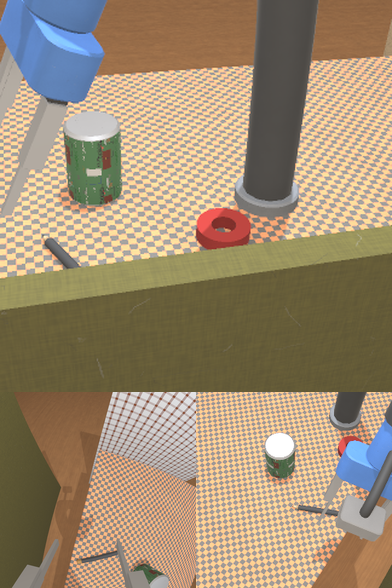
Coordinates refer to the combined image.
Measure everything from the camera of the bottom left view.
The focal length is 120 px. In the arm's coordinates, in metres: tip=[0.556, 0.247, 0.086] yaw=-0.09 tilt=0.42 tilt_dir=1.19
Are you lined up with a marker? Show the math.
Marker: pixel (97, 557)
Spot straight below the gripper: (83, 529)
Gap right in the image ≈ 0.039 m
Gap up in the image ≈ -0.080 m
Image right, in the arm's axes = (cos(yaw), sin(yaw)) = (cos(-0.09), sin(-0.09)) = (0.996, -0.090)
Image up, in the arm's axes = (-sin(yaw), cos(yaw)) = (0.090, 0.996)
Move = gap right · image right + gap up · image up = 0.039 · (0.996, -0.090) + (-0.080) · (0.090, 0.996) = (0.032, -0.083) m
Target = tip + move = (0.556, 0.247) + (0.032, -0.083) = (0.588, 0.164) m
Length of the move = √(0.032² + (-0.083)²) = 0.089 m
Lined up (within 0.02 m)? 0.089 ≥ 0.02, so no
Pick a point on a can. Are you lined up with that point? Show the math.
Can: pixel (153, 576)
Spot straight below the gripper: (83, 529)
Gap right in the image ≈ 0.174 m
Gap up in the image ≈ -0.129 m
Image right, in the arm's axes = (cos(yaw), sin(yaw)) = (cos(-0.09), sin(-0.09)) = (0.996, -0.090)
Image up, in the arm's axes = (-sin(yaw), cos(yaw)) = (0.090, 0.996)
Move = gap right · image right + gap up · image up = 0.174 · (0.996, -0.090) + (-0.129) · (0.090, 0.996) = (0.162, -0.144) m
Target = tip + move = (0.556, 0.247) + (0.162, -0.144) = (0.718, 0.103) m
Length of the move = √(0.162² + (-0.144)²) = 0.217 m
Lined up (within 0.02 m)? 0.217 ≥ 0.02, so no
